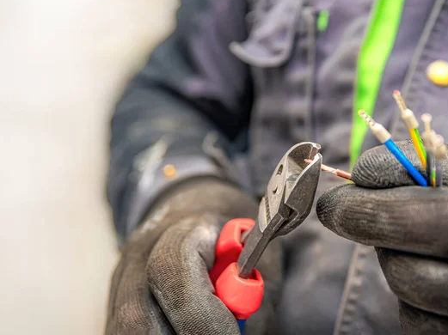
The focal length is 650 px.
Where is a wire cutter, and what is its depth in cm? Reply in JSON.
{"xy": [266, 228], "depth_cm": 30.9}
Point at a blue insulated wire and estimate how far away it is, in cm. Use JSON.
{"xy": [406, 162], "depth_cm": 28.3}
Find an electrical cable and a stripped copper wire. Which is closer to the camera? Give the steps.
Electrical cable: pixel (411, 126), depth: about 26.8 cm
Stripped copper wire: pixel (334, 170), depth: about 30.2 cm
Comparison: 26.8 < 30.2
Closer to the camera: electrical cable
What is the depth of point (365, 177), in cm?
29.6
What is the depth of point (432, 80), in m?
0.416
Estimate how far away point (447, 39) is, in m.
0.425
